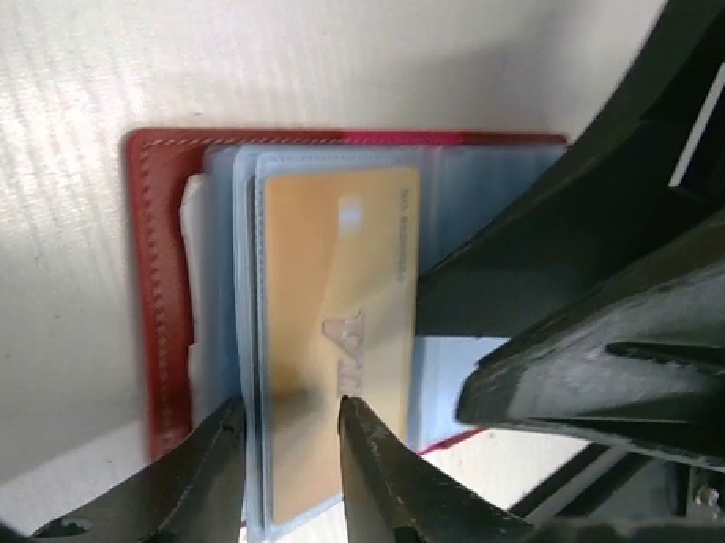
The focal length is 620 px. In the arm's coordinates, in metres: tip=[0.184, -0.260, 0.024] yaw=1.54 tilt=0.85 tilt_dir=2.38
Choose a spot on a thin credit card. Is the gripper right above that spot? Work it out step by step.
Thin credit card: pixel (338, 230)
Going straight down, the gripper lands at: (283, 405)
Gap right in the image ≈ 0.016 m
Gap up in the image ≈ 0.042 m
Image right, in the arm's axes = (cos(yaw), sin(yaw)) = (cos(1.54), sin(1.54)) = (0.031, 1.000)
Image up, in the arm's axes = (-sin(yaw), cos(yaw)) = (-1.000, 0.031)
Move = gap right × image right + gap up × image up = 0.016 × (0.031, 1.000) + 0.042 × (-1.000, 0.031) = (-0.042, 0.017) m
New position = tip + move = (0.184, -0.260) + (-0.042, 0.017) = (0.142, -0.243) m
Length of the move = √((-0.042)² + 0.017²) = 0.045 m
Lined up (within 0.02 m)? 0.045 ≥ 0.02, so no
